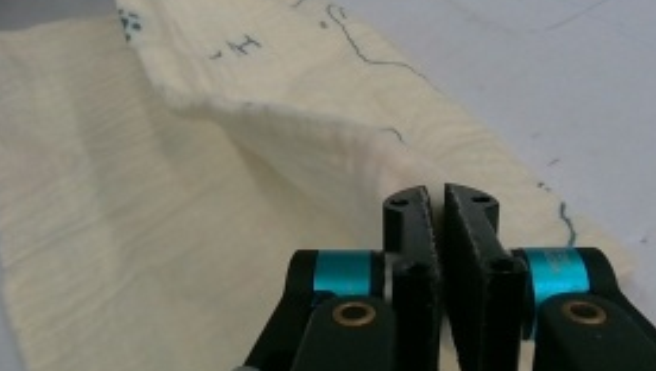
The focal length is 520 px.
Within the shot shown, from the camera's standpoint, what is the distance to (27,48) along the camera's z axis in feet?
1.026

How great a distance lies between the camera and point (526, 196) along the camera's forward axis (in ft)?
0.582

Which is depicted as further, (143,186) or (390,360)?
(143,186)

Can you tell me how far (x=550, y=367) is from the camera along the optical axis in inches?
2.45

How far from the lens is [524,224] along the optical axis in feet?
0.559

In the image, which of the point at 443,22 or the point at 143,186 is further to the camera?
the point at 443,22

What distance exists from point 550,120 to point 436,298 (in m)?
0.149

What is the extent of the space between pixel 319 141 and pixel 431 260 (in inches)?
3.12

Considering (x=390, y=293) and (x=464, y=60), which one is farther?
(x=464, y=60)

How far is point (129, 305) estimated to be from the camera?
0.188 m

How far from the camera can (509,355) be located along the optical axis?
2.93 inches

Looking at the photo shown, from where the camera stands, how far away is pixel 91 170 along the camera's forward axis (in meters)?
0.237

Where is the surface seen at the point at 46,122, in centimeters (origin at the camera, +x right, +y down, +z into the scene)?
(-13.5, -3.0, 26.6)

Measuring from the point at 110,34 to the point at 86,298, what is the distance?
170mm

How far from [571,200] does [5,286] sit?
0.211 m

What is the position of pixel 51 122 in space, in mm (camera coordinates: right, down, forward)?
(-132, -30, 265)

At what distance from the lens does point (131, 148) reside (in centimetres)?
24.0

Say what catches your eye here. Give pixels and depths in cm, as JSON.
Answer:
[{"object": "cloth", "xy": [150, 236], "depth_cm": 20.5}]
